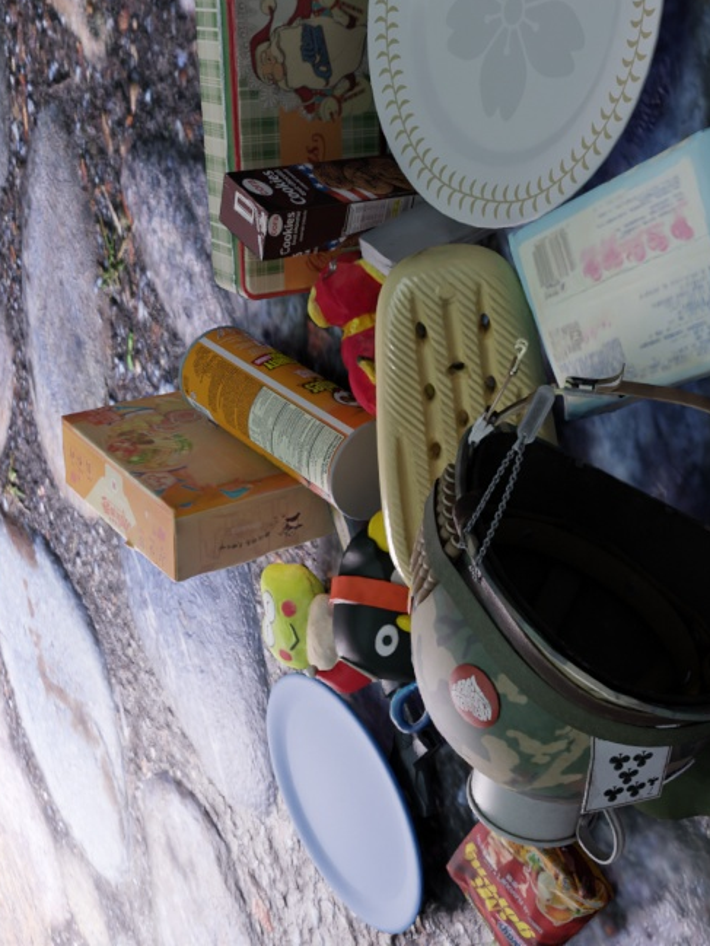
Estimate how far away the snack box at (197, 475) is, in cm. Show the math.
Edge pixels: (61, 418), (332, 530)
True span across the view ≈ 23.3 cm
Apparent span = √((332 - 61)² + (530 - 418)²) = 293 px
Focal length ≈ 1340 px
Depth = focal length × true span / apparent span = 1340 × 23.3 / 293 = 106.6 cm
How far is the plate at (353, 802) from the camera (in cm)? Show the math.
Edge pixels: (284, 675), (406, 930)
True span across the view ≈ 23.2 cm
Apparent span = √((406 - 284)² + (930 - 675)²) = 283 px
Depth = focal length × true span / apparent span = 1340 × 23.2 / 283 = 109.9 cm
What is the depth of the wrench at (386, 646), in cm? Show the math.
Edge pixels: (380, 513), (422, 815)
True span across the view ≈ 23.1 cm
Apparent span = √((422 - 380)² + (815 - 513)²) = 305 px
Depth = focal length × true span / apparent span = 1340 × 23.1 / 305 = 101.5 cm
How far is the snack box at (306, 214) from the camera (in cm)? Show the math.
Edge pixels: (220, 218), (416, 196)
True span across the view ≈ 12.0 cm
Apparent span = √((416 - 220)² + (218 - 196)²) = 197 px
Depth = focal length × true span / apparent span = 1340 × 12.0 / 197 = 81.6 cm
